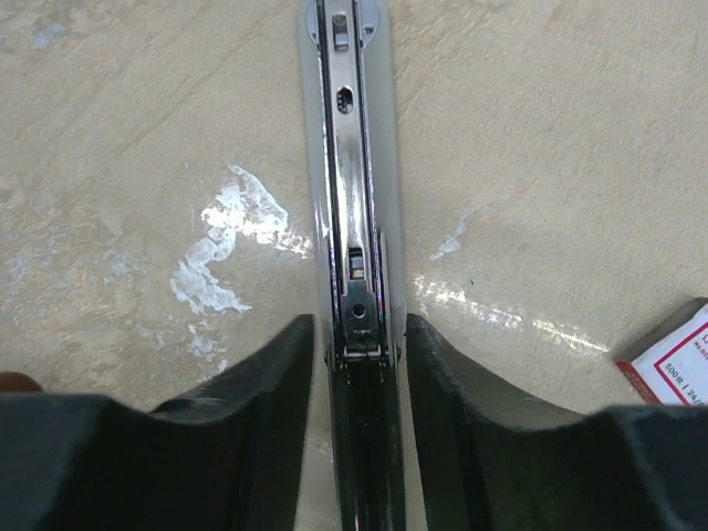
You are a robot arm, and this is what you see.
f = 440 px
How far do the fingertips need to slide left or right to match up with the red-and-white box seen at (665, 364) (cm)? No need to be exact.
11 to the right
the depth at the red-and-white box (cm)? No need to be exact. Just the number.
16
